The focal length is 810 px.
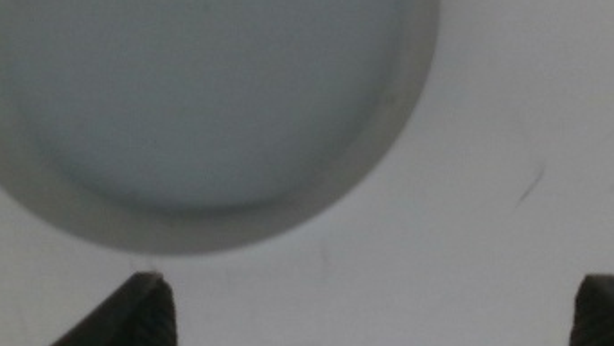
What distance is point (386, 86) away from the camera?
30.4 centimetres

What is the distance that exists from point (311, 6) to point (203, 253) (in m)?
0.104

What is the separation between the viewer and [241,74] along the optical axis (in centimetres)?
31.5

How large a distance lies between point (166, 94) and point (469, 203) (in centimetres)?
12.4

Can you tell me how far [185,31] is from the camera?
0.320m

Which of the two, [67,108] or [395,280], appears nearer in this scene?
[395,280]

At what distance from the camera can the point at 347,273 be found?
30.2 cm

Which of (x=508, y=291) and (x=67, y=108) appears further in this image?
(x=67, y=108)

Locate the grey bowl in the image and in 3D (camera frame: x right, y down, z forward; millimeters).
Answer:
[191, 18], at (-46, -61, 320)

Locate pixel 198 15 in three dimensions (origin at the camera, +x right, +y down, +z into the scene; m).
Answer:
(-0.043, -0.063, 0.320)

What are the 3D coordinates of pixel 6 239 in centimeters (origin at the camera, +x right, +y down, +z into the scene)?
(-11.6, 2.5, 32.1)

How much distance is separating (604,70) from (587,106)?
0.015 meters

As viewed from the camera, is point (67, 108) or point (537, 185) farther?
point (67, 108)

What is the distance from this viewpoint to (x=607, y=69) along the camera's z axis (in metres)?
0.300

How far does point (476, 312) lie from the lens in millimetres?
296

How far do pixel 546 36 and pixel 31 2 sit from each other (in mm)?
205

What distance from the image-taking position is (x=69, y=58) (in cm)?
32.5

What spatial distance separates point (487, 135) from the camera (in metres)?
0.302
